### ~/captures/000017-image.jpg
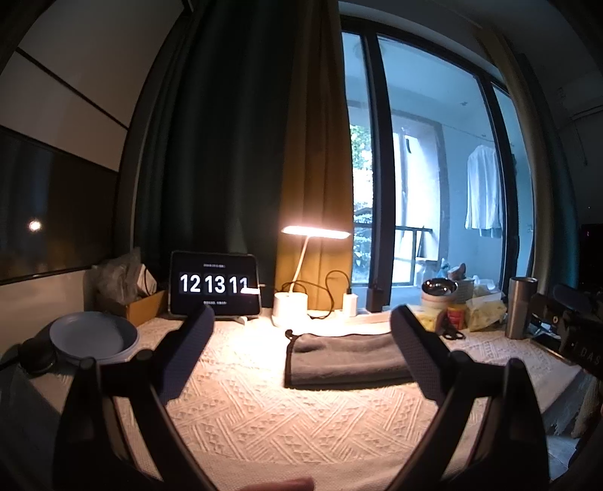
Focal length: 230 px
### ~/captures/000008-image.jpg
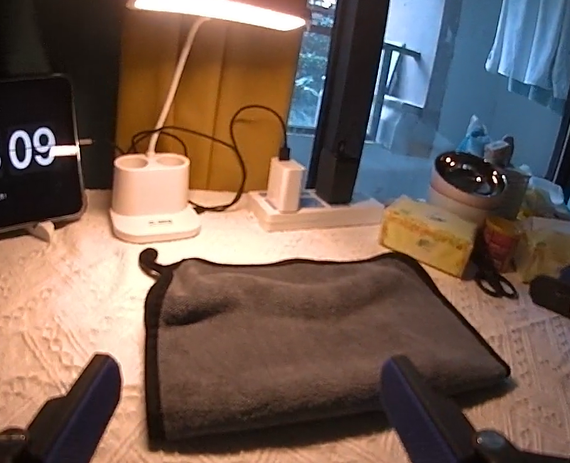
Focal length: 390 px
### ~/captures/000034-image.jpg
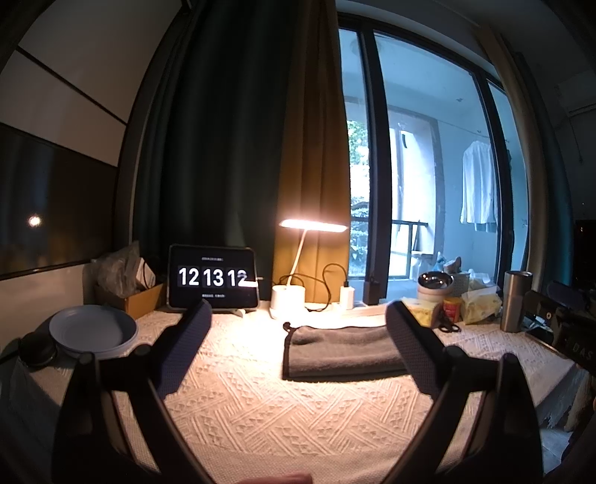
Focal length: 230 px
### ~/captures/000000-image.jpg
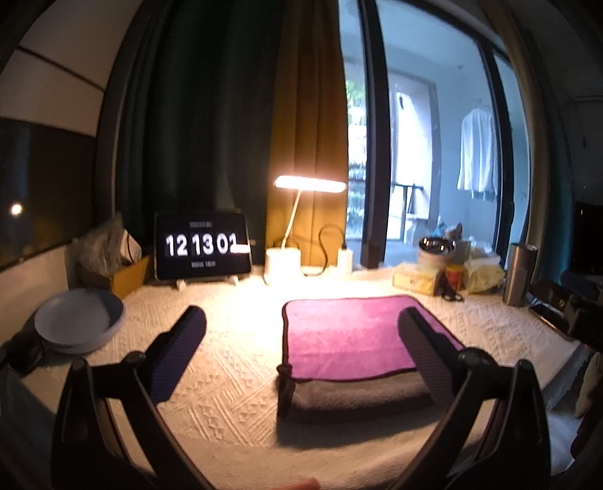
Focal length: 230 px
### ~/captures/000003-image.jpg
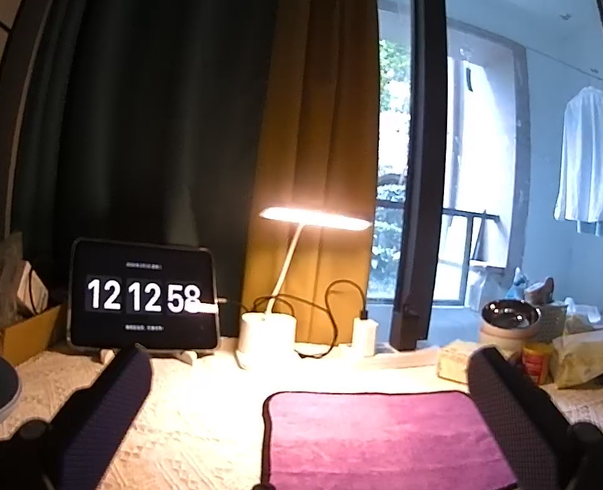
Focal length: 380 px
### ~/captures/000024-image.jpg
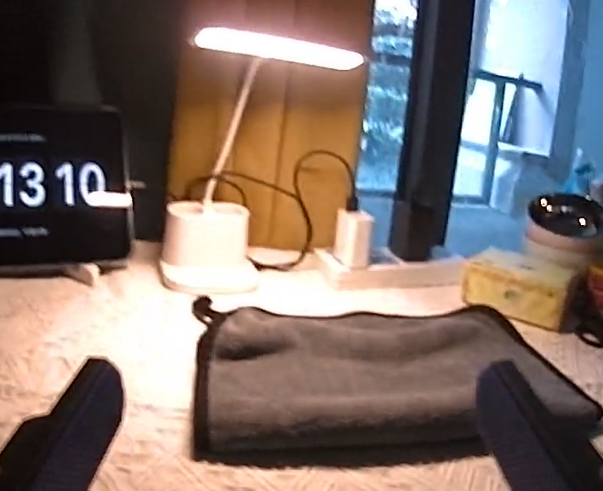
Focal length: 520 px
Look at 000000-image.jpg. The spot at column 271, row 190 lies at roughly 63.3 cm from the camera.
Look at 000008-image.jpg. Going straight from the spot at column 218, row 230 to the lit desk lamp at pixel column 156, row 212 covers 7.9 cm.
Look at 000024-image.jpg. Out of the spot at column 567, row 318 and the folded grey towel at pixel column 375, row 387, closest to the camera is the folded grey towel at pixel column 375, row 387.
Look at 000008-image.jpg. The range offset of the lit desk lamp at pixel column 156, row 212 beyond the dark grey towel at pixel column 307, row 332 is 13.6 cm.
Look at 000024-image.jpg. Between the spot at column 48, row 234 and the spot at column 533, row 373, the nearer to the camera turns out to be the spot at column 533, row 373.
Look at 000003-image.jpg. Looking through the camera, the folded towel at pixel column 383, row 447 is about 37.2 cm away.
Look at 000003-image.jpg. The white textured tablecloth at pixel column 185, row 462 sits 31.3 cm from the camera.
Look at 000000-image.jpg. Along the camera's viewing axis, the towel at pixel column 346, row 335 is 35.5 cm out.
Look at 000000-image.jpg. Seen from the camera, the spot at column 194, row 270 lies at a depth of 52.2 cm.
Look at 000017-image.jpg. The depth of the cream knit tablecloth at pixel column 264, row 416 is 23.7 cm.
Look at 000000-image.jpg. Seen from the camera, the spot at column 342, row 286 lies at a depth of 57.7 cm.
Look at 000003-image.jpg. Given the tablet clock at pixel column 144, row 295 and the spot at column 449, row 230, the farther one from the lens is the spot at column 449, row 230.
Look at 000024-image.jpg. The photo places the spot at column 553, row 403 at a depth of 34.1 cm.
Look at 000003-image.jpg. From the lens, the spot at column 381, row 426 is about 42.1 cm away.
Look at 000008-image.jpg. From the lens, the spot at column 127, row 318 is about 29.2 cm away.
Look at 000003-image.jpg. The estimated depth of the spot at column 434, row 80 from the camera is 79.7 cm.
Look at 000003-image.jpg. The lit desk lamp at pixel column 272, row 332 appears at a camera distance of 62.2 cm.
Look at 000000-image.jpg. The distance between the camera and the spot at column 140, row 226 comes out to 56.6 cm.
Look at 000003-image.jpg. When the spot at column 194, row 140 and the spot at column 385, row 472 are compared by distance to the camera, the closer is the spot at column 385, row 472.
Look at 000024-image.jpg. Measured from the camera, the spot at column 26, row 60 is 51.1 cm away.
